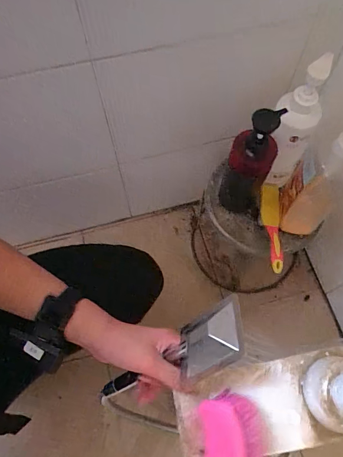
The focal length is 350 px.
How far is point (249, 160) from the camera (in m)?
0.536
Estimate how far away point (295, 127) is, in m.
0.523
